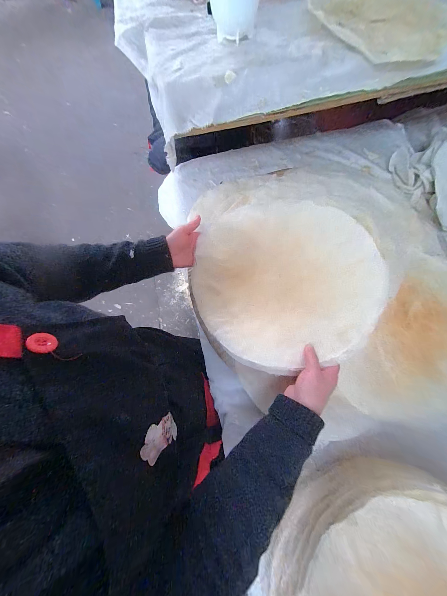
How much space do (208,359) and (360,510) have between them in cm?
31.2

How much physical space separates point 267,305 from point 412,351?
0.30 metres

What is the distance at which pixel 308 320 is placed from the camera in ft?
1.22

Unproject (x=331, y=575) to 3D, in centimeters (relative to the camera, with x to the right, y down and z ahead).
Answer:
(13.4, 34.5, 24.8)

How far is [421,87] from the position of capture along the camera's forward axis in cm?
45.0

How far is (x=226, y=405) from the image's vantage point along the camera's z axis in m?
0.40

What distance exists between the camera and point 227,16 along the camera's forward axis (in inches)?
18.67

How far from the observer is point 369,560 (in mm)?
257

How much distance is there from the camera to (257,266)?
426mm

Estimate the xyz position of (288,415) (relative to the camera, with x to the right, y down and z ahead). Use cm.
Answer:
(9.8, 17.6, 30.0)

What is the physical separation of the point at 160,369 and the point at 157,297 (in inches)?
39.67

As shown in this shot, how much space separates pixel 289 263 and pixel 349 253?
11.4 cm

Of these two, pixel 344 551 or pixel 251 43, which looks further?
pixel 251 43

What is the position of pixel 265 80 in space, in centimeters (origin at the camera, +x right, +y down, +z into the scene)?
(9.1, -47.7, 43.8)

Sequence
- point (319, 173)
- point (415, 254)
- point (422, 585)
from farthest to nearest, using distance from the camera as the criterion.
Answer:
point (319, 173)
point (415, 254)
point (422, 585)

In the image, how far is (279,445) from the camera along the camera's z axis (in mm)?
285

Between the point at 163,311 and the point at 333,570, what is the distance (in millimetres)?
1136

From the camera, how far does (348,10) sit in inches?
20.06

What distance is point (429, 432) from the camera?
1.211 ft

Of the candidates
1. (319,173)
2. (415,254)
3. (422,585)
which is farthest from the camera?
(319,173)

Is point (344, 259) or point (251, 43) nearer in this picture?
point (344, 259)

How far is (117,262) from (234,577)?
1.474 ft
